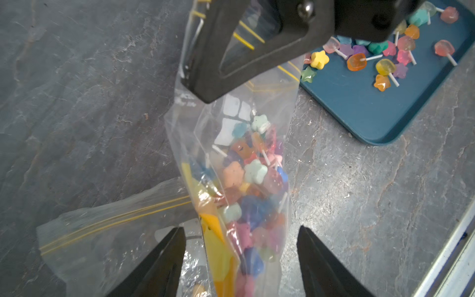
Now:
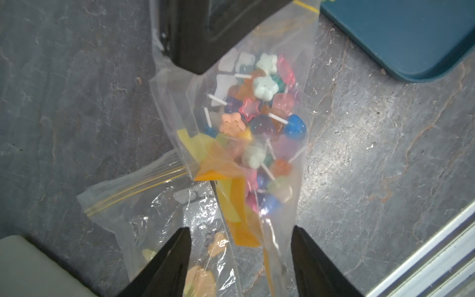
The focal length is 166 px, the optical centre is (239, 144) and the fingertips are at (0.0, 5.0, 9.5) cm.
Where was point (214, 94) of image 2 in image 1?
[217, 138]
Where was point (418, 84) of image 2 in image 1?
[376, 147]
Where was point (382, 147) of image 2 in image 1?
[357, 197]
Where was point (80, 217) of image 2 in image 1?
[26, 259]
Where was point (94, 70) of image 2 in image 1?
[105, 102]
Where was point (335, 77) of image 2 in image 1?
[315, 135]
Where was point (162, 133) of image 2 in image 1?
[158, 165]
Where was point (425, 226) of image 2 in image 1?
[405, 281]
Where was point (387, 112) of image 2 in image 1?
[357, 167]
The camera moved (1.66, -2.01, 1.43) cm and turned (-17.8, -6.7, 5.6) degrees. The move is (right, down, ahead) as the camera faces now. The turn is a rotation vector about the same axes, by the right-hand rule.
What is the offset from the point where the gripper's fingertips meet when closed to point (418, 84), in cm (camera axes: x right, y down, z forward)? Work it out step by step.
Same point in image 1: (376, 147)
Lens distortion: small, but non-square pixels can throw off triangulation
Estimated depth ~ 17.1 cm
Right of the camera ~ 18.4 cm
Down from the camera ~ -5.8 cm
From the fingertips = (right, down, depth) - fingertips = (18.4, -5.8, 17.1) - (0.0, 5.0, 9.5) = (18.4, -10.8, 7.6) cm
Is that point where the fingertips would close? no
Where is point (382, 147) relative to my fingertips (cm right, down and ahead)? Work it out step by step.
Same point in image 1: (357, 197)
Lens distortion: small, but non-square pixels can throw off triangulation
Estimated depth ~ 18.1 cm
Right of the camera = (x - centre x) * depth / focal length = (382 - 239) * 18.1 / 166 = 15.6 cm
Down from the camera = (y - centre y) * depth / focal length = (147 - 144) * 18.1 / 166 = 0.3 cm
From the fingertips = (right, down, depth) - fingertips = (15.6, 0.3, 18.1) - (0.0, 5.0, 9.5) = (15.6, -4.7, 8.6) cm
Is that point where the fingertips would close? no
